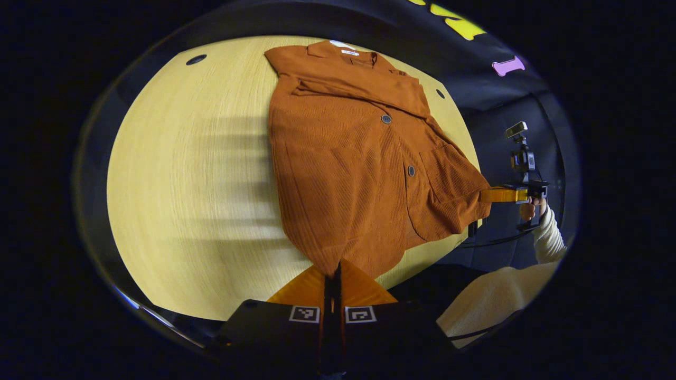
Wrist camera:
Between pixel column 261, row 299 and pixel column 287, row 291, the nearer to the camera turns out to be pixel column 287, row 291.
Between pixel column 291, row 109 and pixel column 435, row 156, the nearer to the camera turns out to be pixel column 291, row 109.
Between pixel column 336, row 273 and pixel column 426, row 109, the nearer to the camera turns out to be pixel column 336, row 273.
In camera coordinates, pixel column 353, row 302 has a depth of three inches.
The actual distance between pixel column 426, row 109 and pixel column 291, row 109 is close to fifteen inches.
